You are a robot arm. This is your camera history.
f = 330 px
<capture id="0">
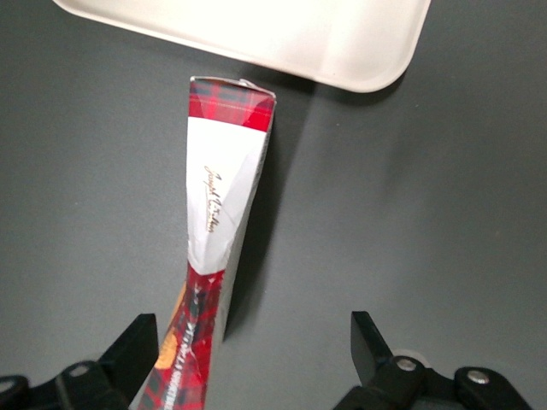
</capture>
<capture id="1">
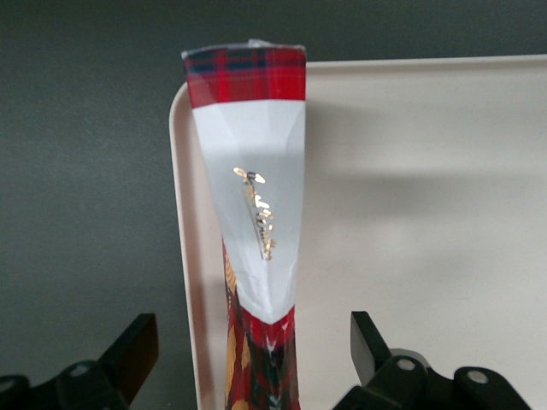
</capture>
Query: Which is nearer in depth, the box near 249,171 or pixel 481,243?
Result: the box near 249,171
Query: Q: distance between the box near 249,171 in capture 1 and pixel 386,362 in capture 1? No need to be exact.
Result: about 3 inches
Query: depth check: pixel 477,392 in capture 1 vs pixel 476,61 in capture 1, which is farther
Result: pixel 476,61 in capture 1
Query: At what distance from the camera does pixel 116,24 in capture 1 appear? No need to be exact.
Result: about 8 inches
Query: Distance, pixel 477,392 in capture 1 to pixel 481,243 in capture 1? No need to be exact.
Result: about 7 inches
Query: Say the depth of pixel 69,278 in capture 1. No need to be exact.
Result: about 9 inches
